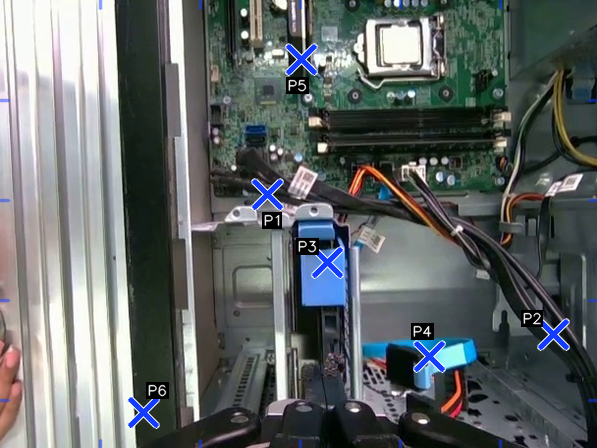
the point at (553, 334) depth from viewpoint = 21.5 cm
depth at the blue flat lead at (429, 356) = 14.2 cm
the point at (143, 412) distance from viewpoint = 16.6 cm
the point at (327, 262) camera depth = 18.2 cm
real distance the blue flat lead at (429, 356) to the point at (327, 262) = 6.2 cm
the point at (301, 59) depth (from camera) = 25.7 cm
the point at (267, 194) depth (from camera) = 26.8 cm
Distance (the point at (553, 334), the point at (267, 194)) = 19.1 cm
